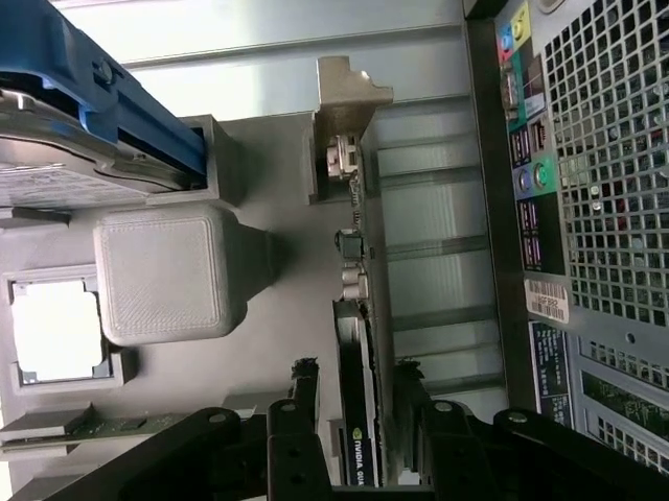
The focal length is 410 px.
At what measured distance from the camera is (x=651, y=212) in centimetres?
12.7

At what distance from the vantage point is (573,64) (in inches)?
6.22

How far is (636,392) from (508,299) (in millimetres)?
73

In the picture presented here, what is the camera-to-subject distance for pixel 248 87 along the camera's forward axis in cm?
22.5

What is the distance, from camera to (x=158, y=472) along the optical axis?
79mm

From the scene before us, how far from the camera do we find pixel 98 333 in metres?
0.209

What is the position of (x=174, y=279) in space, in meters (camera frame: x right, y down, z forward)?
(-0.033, 0.005, 0.084)

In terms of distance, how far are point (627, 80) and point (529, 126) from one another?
60 millimetres

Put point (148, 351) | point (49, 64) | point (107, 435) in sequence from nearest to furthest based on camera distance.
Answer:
point (49, 64) < point (107, 435) < point (148, 351)

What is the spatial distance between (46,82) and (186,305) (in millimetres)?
51

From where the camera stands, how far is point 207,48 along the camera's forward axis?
0.224 metres

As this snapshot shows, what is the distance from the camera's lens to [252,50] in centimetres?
22.4

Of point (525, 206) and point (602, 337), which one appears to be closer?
point (602, 337)

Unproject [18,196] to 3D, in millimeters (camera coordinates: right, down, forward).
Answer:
(-127, -24, 164)

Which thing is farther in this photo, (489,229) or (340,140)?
(489,229)

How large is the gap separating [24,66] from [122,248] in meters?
0.037

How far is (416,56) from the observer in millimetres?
223

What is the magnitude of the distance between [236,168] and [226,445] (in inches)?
6.08

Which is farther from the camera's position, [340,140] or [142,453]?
[340,140]

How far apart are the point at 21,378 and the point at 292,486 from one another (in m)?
0.211

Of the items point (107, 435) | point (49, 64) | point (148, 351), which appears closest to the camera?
point (49, 64)

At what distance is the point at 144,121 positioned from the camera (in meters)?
0.123

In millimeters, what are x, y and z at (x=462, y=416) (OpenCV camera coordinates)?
(32, 40, 101)
